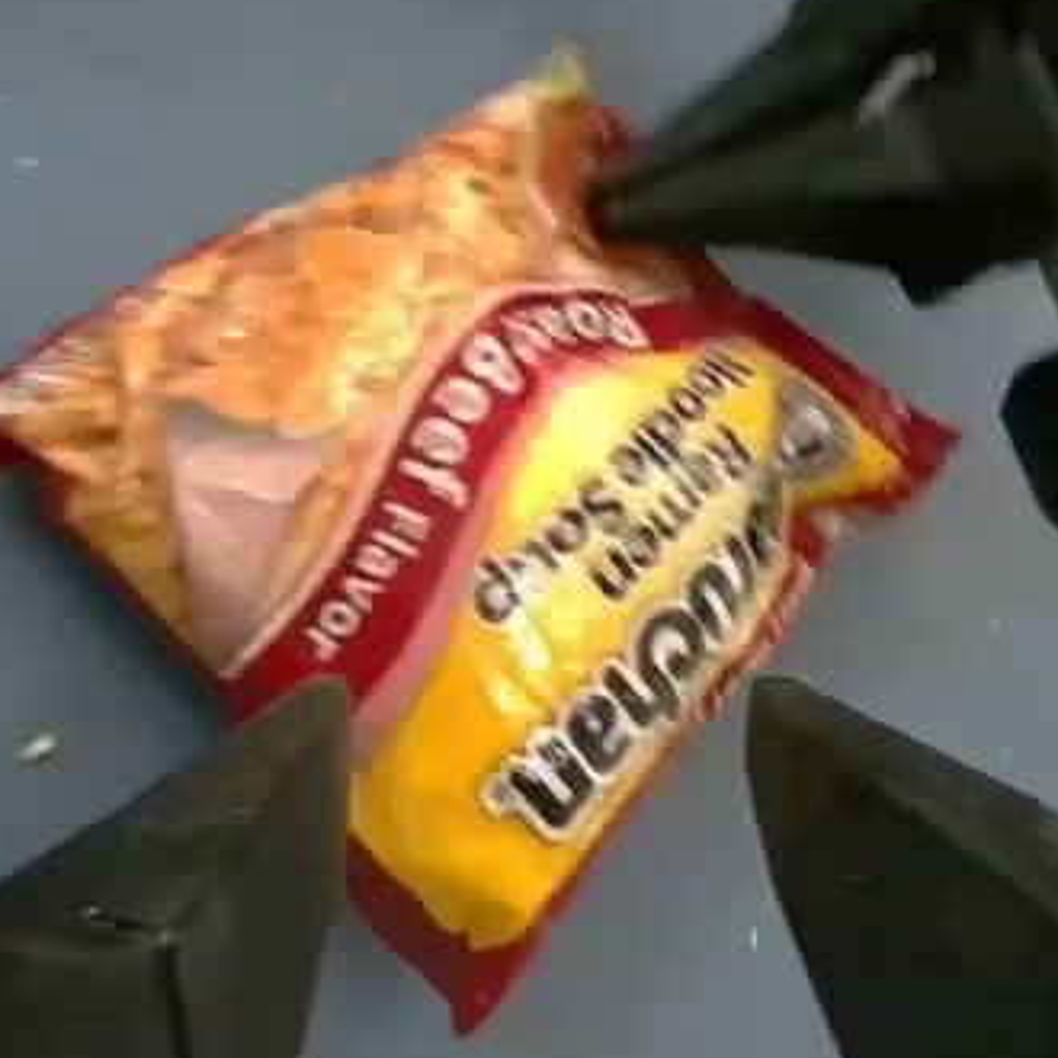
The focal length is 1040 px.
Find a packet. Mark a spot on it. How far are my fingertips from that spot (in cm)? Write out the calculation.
Where the fingertips would meet: pixel (554, 719), depth ≈ 11.0 cm
Packet: pixel (466, 466), depth ≈ 15.3 cm
Ahead = object depth - fingertip depth = 15.3 - 11.0 = 4.3 cm
Right of the fingertips ≈ -0.9 cm
Down from the fingertips ≈ -3.0 cm
Distance = √(ahead² + right² + down²) = √(4.3² + (-0.9)² + (-3.0)²) = 5.3 cm
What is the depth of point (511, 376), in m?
0.16
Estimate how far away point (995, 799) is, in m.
0.08
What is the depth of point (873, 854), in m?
0.08
